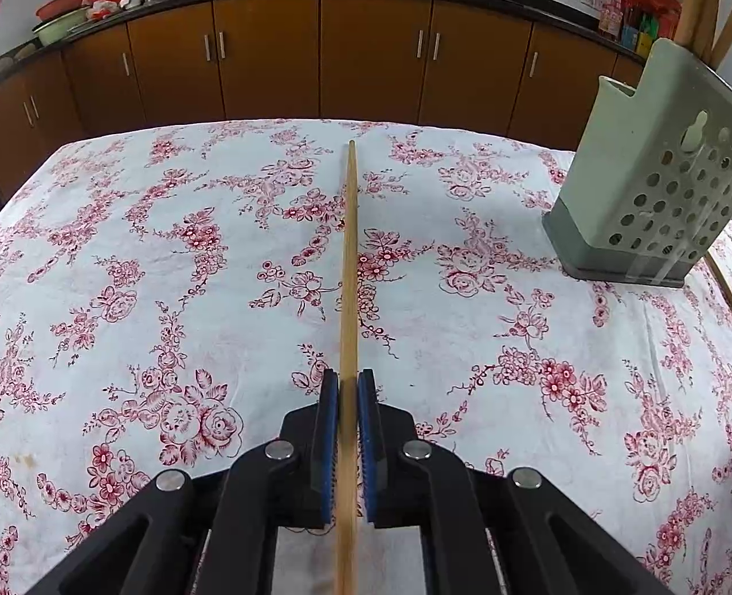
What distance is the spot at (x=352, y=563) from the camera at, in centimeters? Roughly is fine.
That's 9cm.

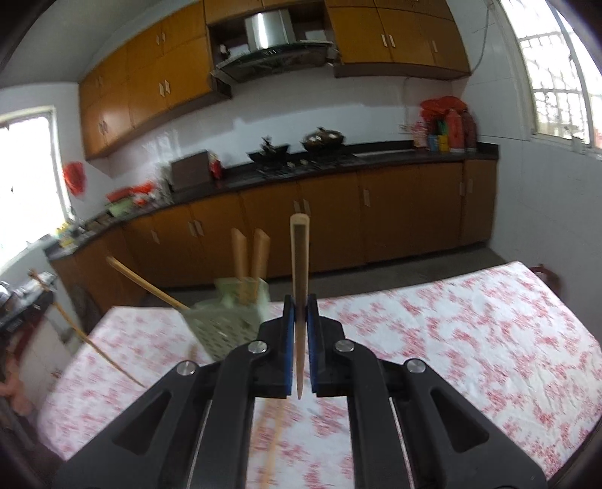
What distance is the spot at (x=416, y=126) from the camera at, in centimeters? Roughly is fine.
That's 152cm.

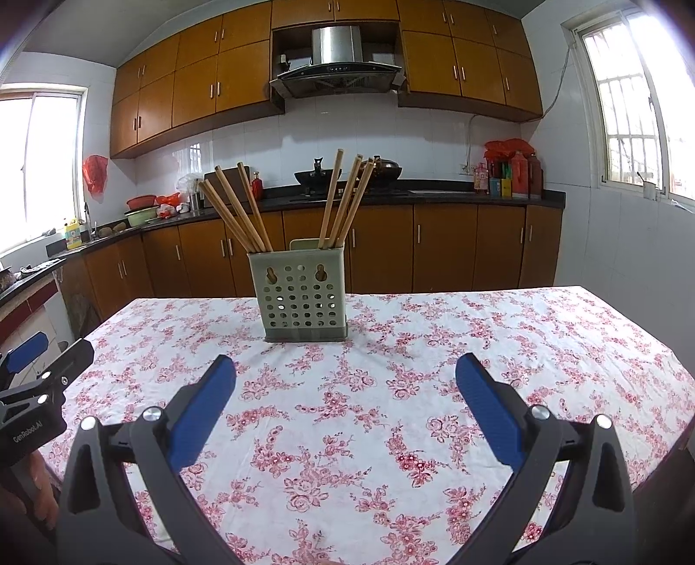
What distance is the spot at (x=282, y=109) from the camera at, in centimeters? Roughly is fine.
That's 161cm.

